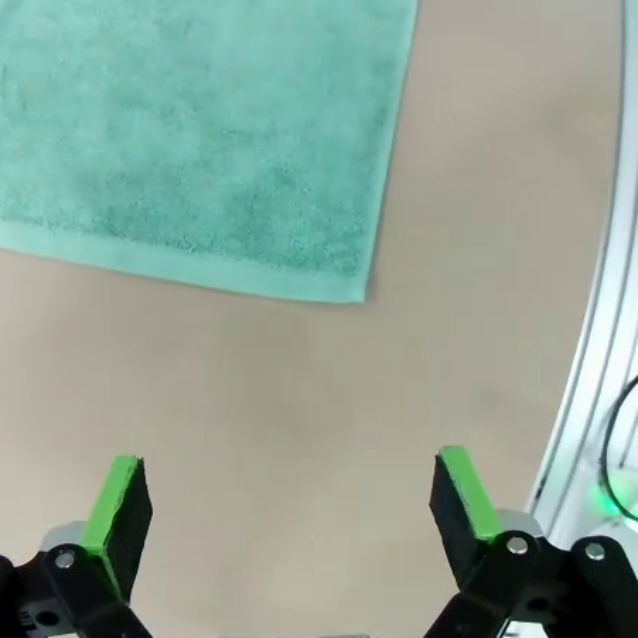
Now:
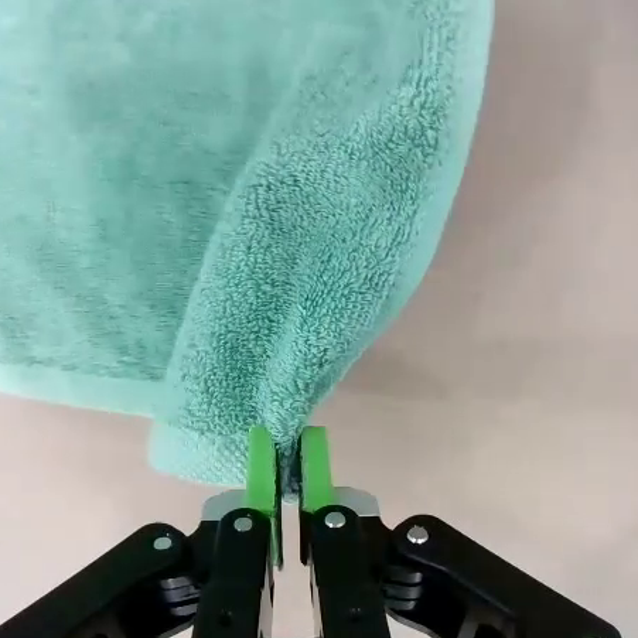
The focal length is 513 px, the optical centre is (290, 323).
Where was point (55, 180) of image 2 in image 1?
[88, 98]
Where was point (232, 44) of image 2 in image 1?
[219, 37]
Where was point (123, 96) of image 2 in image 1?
[147, 56]
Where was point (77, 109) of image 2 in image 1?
[115, 58]
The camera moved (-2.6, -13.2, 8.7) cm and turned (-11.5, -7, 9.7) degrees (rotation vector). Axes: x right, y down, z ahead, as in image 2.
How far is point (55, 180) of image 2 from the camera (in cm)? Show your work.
Same point in image 1: (88, 98)
Lens distortion: too large to triangulate
Depth by eye ≈ 21.5 cm
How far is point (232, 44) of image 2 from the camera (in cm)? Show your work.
Same point in image 1: (219, 37)
Lens distortion: too large to triangulate
Depth by eye ≈ 18.4 cm
